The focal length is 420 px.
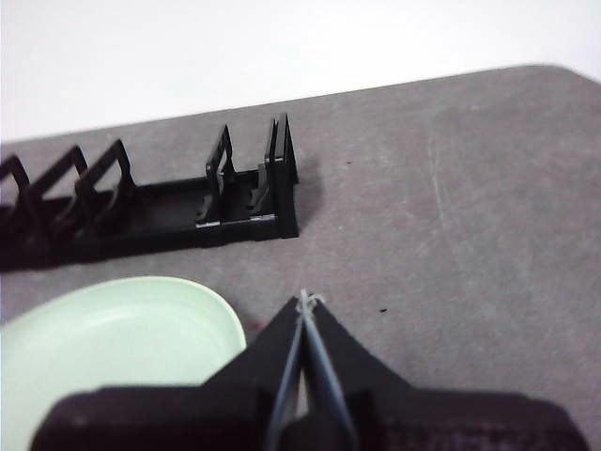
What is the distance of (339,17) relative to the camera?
2.147 ft

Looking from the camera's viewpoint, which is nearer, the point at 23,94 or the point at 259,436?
the point at 259,436

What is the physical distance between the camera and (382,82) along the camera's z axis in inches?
28.04

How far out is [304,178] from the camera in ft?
1.576

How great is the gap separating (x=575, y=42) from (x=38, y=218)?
78.9cm

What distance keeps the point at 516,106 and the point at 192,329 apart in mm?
497

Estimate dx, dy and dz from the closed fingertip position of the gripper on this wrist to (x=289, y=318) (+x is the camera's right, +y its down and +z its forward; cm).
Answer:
(-0.5, -0.1, -2.3)

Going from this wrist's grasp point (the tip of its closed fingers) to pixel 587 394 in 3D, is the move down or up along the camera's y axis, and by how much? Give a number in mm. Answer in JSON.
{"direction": "down", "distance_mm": 63}

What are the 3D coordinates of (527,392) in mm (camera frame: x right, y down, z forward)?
(117, 90, 228)

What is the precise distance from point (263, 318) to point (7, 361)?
0.603 feet

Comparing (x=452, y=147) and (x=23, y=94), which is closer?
(x=452, y=147)

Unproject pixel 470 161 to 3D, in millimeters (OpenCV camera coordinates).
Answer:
(173, -67, 454)

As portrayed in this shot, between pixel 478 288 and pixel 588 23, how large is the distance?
60.9 centimetres

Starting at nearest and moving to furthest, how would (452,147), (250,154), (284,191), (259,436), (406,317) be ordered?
(259,436)
(406,317)
(284,191)
(452,147)
(250,154)

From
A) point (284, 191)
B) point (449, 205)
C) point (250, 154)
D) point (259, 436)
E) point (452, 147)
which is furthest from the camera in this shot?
point (250, 154)

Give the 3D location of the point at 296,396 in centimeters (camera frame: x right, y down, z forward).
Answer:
(-0.3, 4.6, 11.3)

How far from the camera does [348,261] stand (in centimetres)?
34.1

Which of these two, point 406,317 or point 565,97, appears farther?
point 565,97

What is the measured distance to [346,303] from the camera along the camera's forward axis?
0.303 meters

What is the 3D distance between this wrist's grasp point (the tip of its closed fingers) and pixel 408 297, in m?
0.181

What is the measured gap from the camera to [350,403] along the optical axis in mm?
71

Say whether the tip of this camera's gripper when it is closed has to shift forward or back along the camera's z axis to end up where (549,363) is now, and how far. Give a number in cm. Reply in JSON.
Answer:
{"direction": "forward", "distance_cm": 10.6}

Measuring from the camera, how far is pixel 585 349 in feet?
0.800

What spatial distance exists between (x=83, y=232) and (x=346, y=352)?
40.9cm

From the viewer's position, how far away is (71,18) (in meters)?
0.648

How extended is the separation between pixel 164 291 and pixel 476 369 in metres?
0.220

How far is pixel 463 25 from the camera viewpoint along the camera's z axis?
66.6 centimetres
